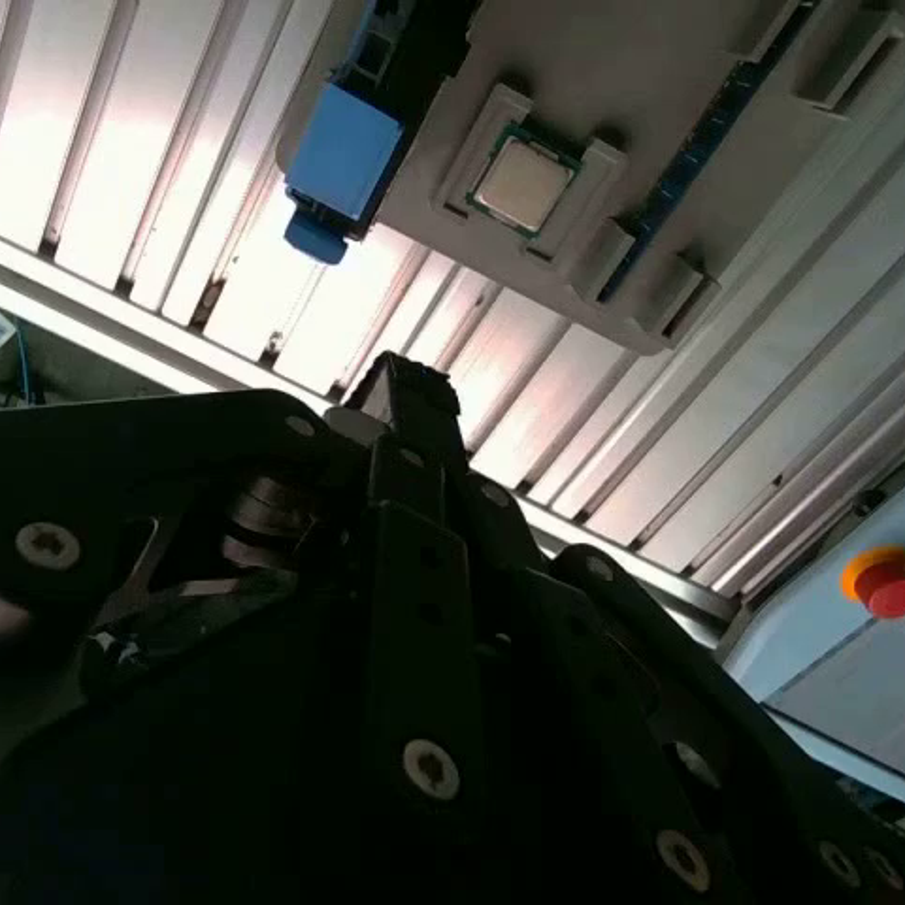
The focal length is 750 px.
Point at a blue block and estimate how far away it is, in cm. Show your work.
Location: (349, 142)
Edge pixels: (318, 200), (366, 104)
Size in pixels = sqrt((366 - 318)^2 + (200 - 104)^2) = 107 px
Physical size: about 2.5 cm
Distance = focal length * physical size / size in pixels = 750 * 2.5 / 107 = 17.5 cm
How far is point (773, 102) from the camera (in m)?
0.308
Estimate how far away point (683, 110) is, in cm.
31.1
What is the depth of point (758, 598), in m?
0.438
